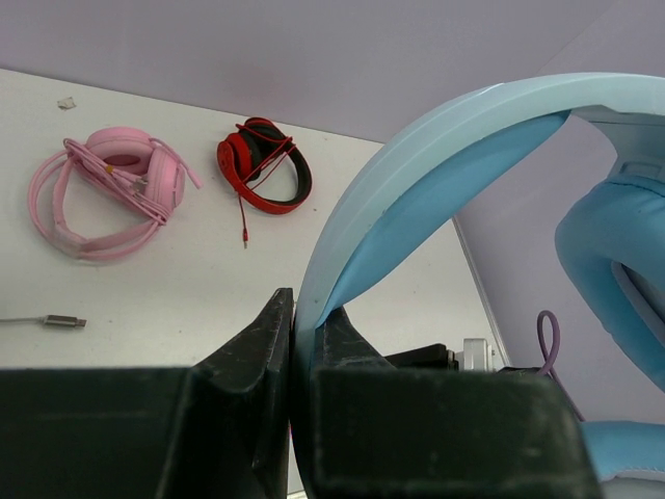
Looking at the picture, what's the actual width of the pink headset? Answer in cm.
20.9 cm
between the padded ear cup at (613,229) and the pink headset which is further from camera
the pink headset
